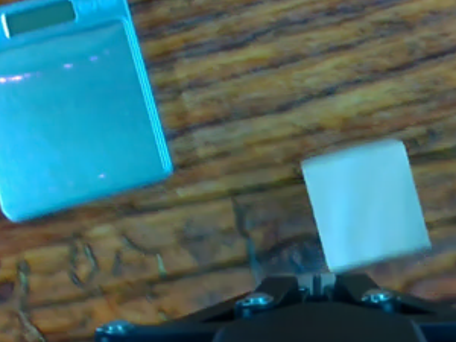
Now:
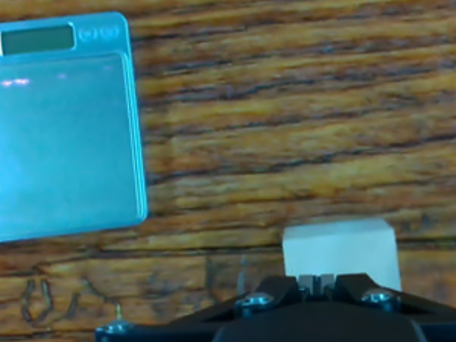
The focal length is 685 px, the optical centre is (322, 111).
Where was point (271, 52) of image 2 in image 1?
out of view
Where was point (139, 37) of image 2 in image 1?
[135, 1]
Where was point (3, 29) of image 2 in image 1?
[6, 12]
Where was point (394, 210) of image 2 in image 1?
[401, 129]
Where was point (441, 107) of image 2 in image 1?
[430, 27]
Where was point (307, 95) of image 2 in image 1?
[304, 33]
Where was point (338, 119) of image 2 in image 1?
[336, 52]
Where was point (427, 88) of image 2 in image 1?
[415, 11]
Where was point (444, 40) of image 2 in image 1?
out of view
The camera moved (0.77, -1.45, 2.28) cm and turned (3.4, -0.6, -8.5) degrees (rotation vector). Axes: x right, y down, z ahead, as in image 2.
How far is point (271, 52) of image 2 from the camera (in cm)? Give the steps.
Match in image 1: out of view, so can't triangulate
Estimated depth ≈ 41.9 cm
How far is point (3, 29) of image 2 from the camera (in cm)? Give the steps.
Match in image 1: (6, 12)
Lens distortion: small
Without the rotation = (6, 12) rotated by (-3.4, 0.6, 8.5) degrees = (32, 9)
Shift in x = 32 − 3 = 29 px
Pixels from centre = 32 − 322 = -290 px
Depth = (focal length × move right − pixels from centre × move ahead) ÷ shift = (685 × 0.77 − (-290) × 2.28) ÷ 29 = (527.45 − (-661.2)) ÷ 29 = 1188.65 ÷ 29 = 41.0 cm
